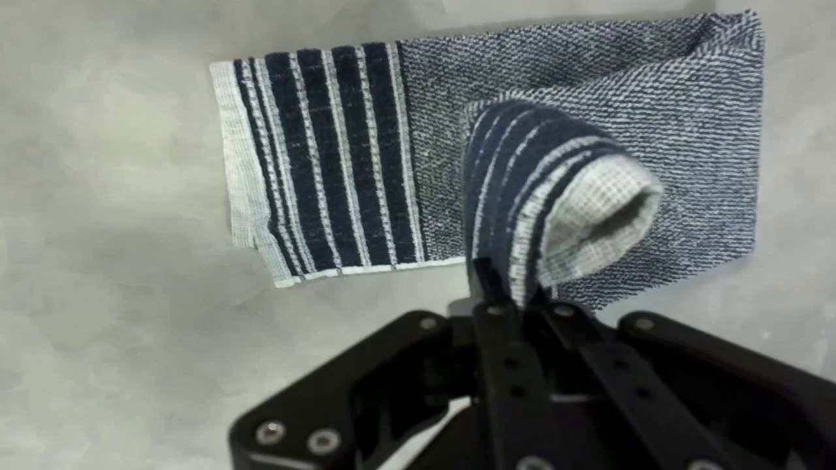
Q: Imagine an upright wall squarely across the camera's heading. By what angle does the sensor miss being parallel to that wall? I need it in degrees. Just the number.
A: 68
